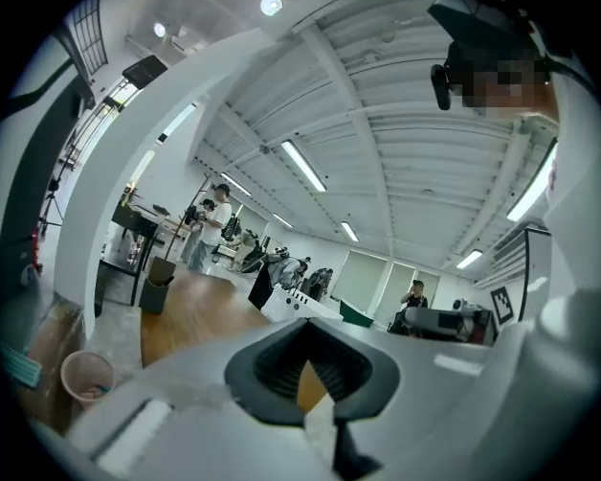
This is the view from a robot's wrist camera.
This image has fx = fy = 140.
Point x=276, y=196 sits 444.3 centimeters from the camera.
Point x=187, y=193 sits 393.7 centimeters from the camera.
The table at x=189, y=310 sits 43.9 centimeters from the camera.
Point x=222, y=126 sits 230.8 centimeters from the camera.
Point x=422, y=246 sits 306.4 centimeters from the camera.
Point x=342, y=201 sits 322.0 centimeters from the camera.
